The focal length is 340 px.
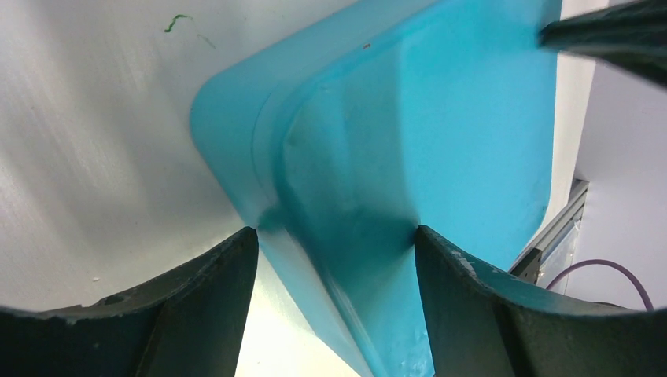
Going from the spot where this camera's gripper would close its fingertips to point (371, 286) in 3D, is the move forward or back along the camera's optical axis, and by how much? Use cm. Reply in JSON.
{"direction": "back", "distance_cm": 2.3}

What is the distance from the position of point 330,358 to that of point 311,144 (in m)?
0.189

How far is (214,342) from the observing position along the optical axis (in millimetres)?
96

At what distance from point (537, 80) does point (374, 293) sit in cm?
13.9

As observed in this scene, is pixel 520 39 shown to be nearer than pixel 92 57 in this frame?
No

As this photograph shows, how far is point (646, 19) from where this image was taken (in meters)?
0.136

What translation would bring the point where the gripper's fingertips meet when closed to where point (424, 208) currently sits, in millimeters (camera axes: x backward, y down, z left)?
(12, -11, -36)

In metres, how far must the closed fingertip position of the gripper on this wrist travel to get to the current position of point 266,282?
0.053

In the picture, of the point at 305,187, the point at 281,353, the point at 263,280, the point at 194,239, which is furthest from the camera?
the point at 281,353

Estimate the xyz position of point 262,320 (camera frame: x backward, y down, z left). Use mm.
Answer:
(-181, 70, 41)

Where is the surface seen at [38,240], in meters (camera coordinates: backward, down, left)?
(-0.109, 0.017, 0.097)

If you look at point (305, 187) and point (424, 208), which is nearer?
point (305, 187)

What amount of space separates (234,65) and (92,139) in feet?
0.183

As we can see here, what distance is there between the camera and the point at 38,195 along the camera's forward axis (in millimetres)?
106

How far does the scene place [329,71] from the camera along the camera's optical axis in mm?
92

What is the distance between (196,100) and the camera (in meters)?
0.127

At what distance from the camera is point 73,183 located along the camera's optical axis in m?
0.111

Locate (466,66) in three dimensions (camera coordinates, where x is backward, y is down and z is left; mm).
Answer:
(-129, -47, -48)

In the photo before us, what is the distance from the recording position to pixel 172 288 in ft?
0.268

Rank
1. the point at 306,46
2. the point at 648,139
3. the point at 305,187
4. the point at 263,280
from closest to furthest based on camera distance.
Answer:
the point at 305,187 < the point at 306,46 < the point at 263,280 < the point at 648,139

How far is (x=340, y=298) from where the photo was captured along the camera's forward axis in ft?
0.386

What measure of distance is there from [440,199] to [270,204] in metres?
0.074

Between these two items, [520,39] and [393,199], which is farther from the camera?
[520,39]

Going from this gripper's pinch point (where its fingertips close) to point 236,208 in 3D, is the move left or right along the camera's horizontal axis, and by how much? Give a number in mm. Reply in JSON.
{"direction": "left", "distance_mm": 43}

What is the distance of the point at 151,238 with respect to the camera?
0.434ft

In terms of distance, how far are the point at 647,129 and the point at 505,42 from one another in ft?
1.715

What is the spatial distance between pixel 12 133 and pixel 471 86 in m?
0.155
